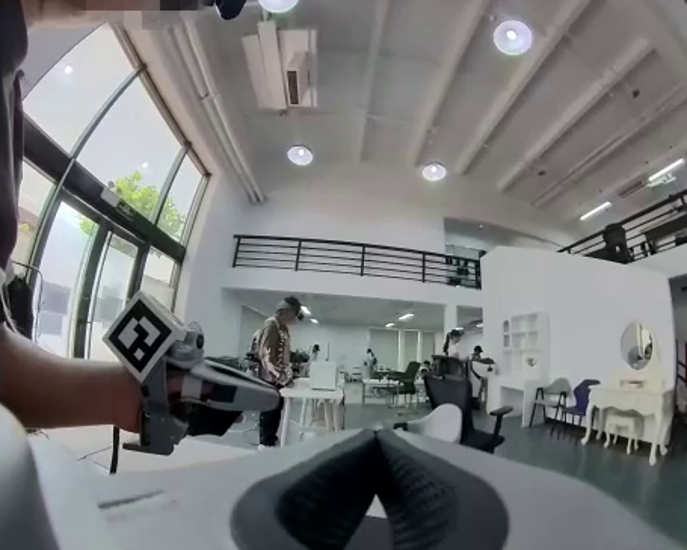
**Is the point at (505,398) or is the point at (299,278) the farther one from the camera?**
the point at (299,278)

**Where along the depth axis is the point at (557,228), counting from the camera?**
about 19.3 ft

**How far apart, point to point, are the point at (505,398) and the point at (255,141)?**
about 26.0 ft

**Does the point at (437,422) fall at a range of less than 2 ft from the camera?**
no

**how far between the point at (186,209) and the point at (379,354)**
about 19.6 ft

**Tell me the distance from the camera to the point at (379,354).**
about 20.8 ft

